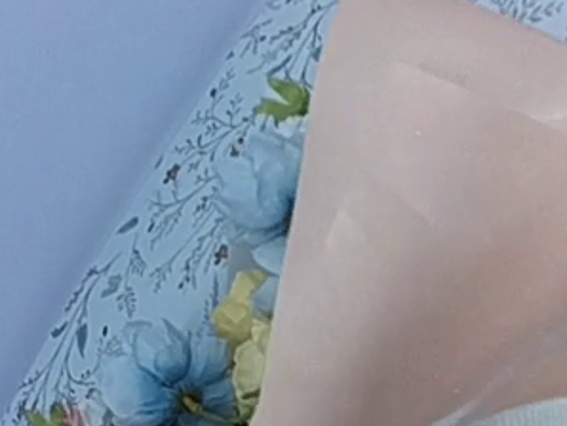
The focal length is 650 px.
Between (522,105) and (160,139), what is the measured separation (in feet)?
1.427

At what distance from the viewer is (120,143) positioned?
1.801ft

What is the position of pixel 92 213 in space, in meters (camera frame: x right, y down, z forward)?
(-0.167, 0.000, 0.550)

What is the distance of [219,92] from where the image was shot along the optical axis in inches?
21.08

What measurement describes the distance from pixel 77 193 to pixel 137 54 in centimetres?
13.0

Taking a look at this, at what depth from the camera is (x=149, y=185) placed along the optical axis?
1.751ft

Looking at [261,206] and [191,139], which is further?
[191,139]

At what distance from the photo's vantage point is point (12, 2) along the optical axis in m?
0.470

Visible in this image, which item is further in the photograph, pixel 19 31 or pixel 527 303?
pixel 19 31

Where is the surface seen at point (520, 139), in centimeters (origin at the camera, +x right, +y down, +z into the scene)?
(6.5, -2.1, 17.0)

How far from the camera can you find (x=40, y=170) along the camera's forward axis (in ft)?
1.692

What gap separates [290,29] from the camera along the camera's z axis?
50.9 centimetres

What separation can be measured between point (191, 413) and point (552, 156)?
182mm

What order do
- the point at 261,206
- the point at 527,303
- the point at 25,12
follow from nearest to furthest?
1. the point at 527,303
2. the point at 261,206
3. the point at 25,12

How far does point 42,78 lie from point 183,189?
15.1cm

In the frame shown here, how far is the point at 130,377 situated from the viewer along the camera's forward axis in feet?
0.852

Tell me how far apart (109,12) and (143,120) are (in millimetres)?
100

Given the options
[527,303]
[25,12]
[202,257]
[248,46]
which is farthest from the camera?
[248,46]

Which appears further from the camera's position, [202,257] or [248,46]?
[248,46]

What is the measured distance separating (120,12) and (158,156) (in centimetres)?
13.0

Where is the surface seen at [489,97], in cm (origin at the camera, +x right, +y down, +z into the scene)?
(5.8, -3.3, 17.5)

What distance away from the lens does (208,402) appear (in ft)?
0.886

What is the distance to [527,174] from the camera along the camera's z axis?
0.167 metres
